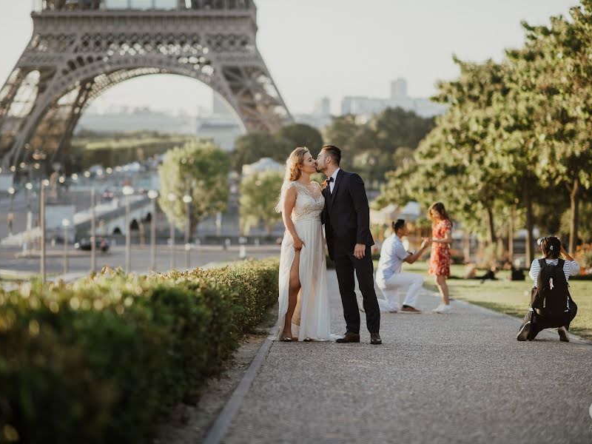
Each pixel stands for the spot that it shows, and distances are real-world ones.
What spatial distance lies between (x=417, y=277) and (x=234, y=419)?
8987 millimetres

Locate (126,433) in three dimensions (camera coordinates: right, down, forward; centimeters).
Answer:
(-69, 87, 413)

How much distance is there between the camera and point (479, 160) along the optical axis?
30.6 meters

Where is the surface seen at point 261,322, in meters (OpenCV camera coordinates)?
(-0.43, 1.25, 12.55)

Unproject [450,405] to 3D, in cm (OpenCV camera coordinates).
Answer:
(97, 116, 635)

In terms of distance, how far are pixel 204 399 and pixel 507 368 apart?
8.81ft

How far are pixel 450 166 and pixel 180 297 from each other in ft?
93.5

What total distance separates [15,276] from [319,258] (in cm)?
2697

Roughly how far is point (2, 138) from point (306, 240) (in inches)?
2561

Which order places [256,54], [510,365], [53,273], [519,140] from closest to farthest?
[510,365] < [519,140] < [53,273] < [256,54]

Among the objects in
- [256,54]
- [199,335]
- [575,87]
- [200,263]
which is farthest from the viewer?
[256,54]

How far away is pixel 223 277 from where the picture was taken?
945 centimetres

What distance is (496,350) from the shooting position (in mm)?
9366

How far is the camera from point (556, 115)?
73.8 feet

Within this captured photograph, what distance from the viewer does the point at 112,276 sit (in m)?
7.13

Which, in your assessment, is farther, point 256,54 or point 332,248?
point 256,54

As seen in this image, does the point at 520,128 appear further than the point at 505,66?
No

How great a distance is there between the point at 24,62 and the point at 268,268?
173 feet

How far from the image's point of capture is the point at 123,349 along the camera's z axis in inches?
164

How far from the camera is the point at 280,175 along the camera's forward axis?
75.1 meters

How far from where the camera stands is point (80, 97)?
77065mm

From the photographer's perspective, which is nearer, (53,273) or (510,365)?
(510,365)

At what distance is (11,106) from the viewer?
67.6 metres
